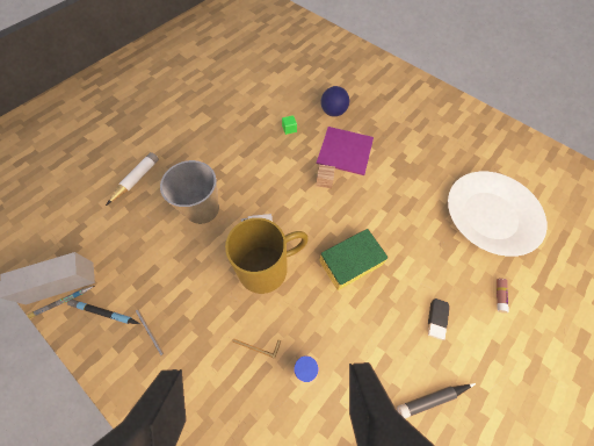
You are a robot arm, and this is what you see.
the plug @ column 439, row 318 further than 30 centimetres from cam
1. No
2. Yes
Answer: 2
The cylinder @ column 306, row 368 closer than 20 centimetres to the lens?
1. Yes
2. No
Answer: 2
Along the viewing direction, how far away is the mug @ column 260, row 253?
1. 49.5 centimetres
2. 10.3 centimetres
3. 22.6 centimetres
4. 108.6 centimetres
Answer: 1
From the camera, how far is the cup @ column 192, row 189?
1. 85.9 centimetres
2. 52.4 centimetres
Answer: 2
